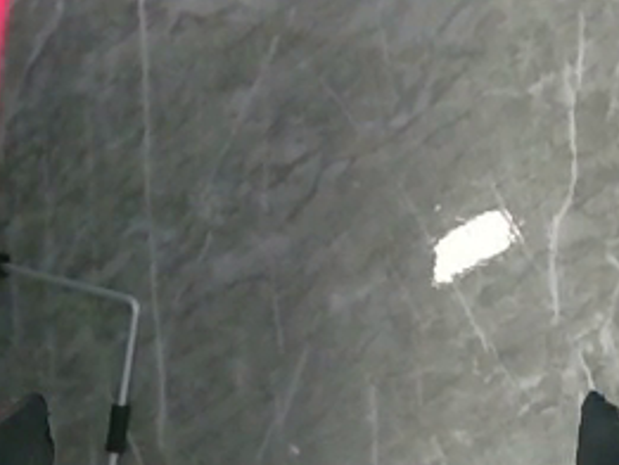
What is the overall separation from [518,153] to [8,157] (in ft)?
1.015

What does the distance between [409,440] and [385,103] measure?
159 millimetres

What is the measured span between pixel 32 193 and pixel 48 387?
0.374 feet

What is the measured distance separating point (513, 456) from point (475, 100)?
0.527 feet

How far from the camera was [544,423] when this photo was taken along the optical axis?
0.402 metres

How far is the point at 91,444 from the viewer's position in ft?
1.726

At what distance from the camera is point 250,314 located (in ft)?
1.567

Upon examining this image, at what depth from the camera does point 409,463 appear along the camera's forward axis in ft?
1.416

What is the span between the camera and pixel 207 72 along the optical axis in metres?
0.496

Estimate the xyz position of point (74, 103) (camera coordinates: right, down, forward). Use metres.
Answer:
(-0.133, -0.072, 0.540)

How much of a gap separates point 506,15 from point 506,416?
17.8 centimetres

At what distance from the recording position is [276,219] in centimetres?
47.3

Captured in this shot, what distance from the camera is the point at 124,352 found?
51.7 cm

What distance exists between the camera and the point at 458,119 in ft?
1.404

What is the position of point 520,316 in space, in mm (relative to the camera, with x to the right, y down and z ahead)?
(94, 38, 410)

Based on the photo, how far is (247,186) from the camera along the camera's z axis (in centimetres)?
48.1

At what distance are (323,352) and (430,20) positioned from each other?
0.165 metres

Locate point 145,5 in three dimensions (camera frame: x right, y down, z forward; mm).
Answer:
(-88, -121, 517)
